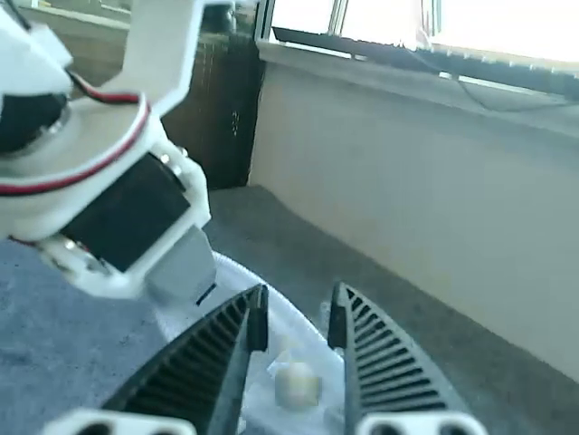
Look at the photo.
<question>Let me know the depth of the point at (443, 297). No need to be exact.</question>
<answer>~21 in</answer>
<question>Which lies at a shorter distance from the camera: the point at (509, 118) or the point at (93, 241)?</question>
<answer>the point at (93, 241)</answer>
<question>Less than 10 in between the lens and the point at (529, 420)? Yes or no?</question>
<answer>no</answer>
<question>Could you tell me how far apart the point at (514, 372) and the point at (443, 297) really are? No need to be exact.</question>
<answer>~5 in</answer>
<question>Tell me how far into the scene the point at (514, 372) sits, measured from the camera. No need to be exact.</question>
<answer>~17 in</answer>
